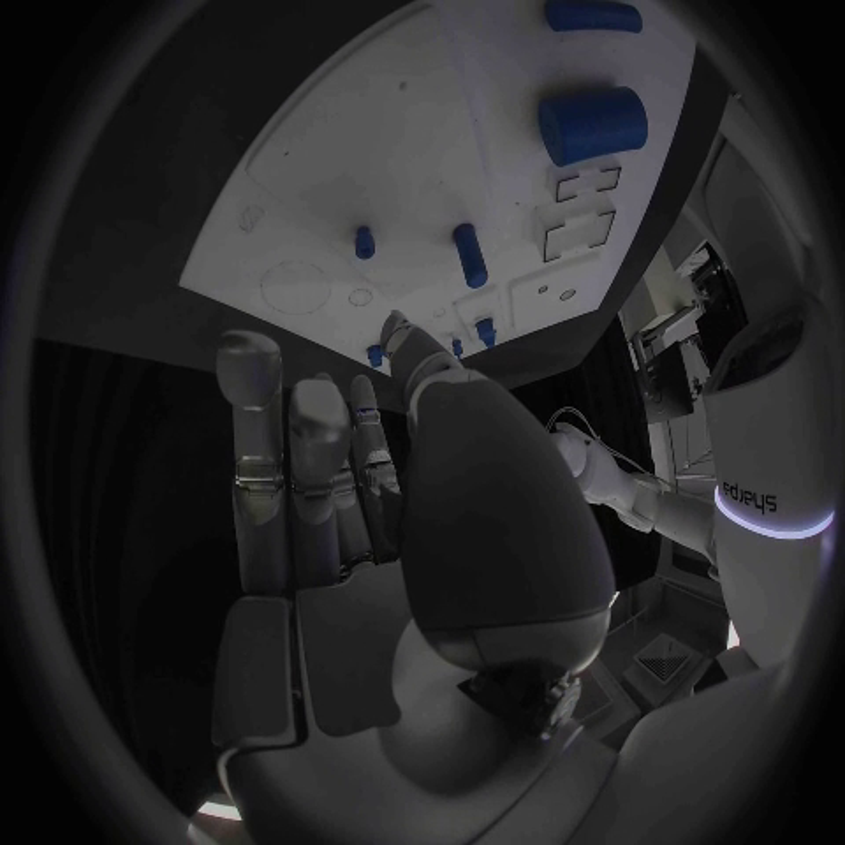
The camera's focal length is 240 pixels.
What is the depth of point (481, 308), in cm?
26.5
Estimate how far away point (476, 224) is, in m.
0.145
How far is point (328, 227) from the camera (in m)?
0.122
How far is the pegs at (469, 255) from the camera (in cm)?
14.7
